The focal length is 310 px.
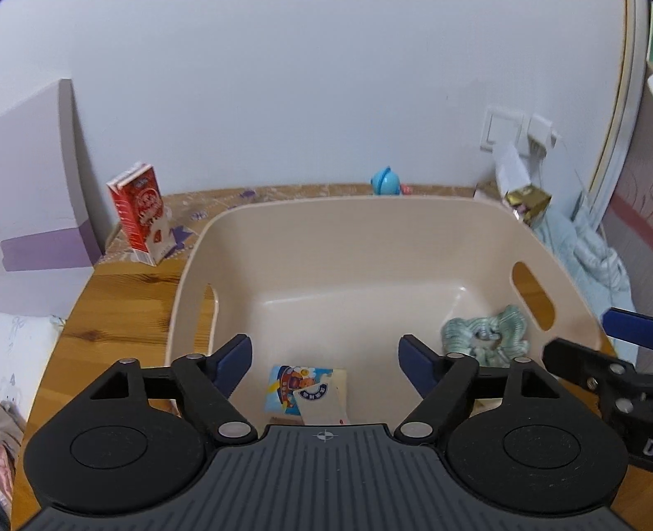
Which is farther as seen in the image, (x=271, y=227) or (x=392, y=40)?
(x=392, y=40)

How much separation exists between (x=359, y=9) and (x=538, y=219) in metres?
0.457

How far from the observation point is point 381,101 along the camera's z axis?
18.31 inches

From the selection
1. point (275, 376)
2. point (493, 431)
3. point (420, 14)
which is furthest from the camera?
point (420, 14)

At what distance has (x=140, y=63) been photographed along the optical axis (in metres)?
0.371

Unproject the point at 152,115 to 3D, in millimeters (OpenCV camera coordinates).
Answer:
(-312, -269, 440)

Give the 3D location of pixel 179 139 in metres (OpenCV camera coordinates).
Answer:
(-0.266, -0.228, 0.480)

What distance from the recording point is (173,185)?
538mm

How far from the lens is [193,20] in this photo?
341 millimetres

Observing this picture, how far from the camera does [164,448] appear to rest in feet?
0.162

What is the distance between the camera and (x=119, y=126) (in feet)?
1.443

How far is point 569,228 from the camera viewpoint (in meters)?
0.527

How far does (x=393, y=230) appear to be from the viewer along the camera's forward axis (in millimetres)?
303

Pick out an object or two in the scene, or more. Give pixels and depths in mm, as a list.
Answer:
- blue round toy (385, 181): 451 mm
- colourful cartoon packet (300, 386): 236 mm
- beige plastic bin (368, 219): 293 mm
- crumpled pale green cloth (484, 335): 267 mm

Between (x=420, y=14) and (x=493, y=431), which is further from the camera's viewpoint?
(x=420, y=14)

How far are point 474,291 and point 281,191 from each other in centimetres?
36.4

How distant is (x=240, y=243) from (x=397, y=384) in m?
0.197

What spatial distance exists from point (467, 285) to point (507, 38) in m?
0.463
